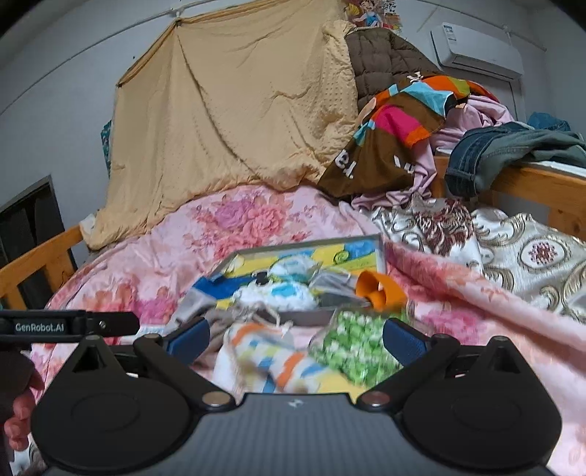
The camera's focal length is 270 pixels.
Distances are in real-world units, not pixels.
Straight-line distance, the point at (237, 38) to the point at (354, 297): 1420 mm.
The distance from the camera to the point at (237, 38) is 1060 mm.
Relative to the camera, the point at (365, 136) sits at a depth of 742 mm.
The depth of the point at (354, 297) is 370 mm.
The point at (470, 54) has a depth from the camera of 1081 mm.
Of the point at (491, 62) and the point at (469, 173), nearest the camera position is the point at (469, 173).
